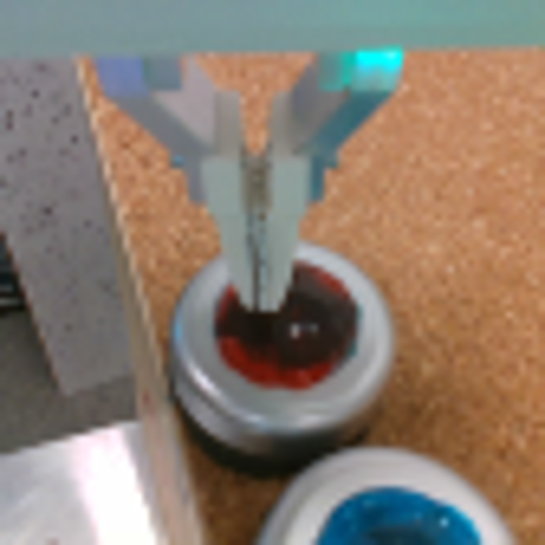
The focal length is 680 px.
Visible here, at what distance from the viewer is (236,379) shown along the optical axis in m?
0.186

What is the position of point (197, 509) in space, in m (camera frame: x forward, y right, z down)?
(0.201, -0.024, 0.069)

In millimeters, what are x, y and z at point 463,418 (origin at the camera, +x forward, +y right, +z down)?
(226, 61, 48)

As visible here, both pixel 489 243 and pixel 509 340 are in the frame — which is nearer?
pixel 509 340

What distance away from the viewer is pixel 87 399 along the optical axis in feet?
5.065

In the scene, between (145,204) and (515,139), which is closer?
(145,204)

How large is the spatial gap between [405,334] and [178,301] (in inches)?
3.41

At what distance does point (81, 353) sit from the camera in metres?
1.476

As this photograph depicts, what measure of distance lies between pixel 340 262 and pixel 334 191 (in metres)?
0.078

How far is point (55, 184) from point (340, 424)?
1040 mm

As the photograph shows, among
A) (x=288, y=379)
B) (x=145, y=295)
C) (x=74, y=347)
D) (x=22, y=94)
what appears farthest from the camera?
(x=74, y=347)

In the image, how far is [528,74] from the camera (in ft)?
1.121

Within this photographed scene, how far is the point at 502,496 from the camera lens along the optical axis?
211mm

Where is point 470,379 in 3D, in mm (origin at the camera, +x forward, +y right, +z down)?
(235, 66, 36)

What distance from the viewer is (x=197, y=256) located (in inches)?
10.13

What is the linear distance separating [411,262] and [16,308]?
1564 millimetres

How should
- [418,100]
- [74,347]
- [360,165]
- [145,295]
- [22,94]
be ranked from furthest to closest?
[74,347]
[22,94]
[418,100]
[360,165]
[145,295]

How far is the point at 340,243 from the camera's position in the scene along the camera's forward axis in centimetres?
26.7

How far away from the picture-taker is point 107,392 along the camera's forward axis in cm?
155.8

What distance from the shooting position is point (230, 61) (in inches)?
13.02

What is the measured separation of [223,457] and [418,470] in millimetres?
59

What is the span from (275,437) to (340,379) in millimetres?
24

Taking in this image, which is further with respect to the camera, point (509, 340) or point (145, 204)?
point (145, 204)
